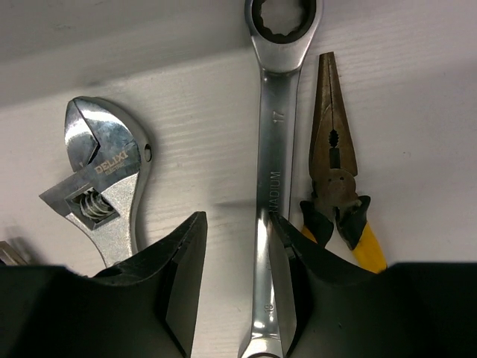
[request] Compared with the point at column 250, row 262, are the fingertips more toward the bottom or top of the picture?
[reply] The fingertips are nearer the top of the picture than the point at column 250, row 262.
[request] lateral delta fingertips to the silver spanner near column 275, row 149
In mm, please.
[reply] Seen from the wrist camera, the silver spanner near column 275, row 149 is offset from the fingertips by 19 millimeters right.
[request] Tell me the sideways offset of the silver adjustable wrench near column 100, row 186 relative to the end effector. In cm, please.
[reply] Compared with the fingertips, the silver adjustable wrench near column 100, row 186 sits off to the side by 6.9 centimeters left.
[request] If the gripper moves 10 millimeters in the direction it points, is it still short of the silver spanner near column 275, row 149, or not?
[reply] yep
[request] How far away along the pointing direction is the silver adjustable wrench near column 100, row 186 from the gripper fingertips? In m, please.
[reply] Ignoring sideways offset, the silver adjustable wrench near column 100, row 186 is ahead of the fingertips along the gripper's axis by 0.012 meters.
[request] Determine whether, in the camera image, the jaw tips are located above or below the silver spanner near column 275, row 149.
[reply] In the camera image, the jaw tips are below the silver spanner near column 275, row 149.
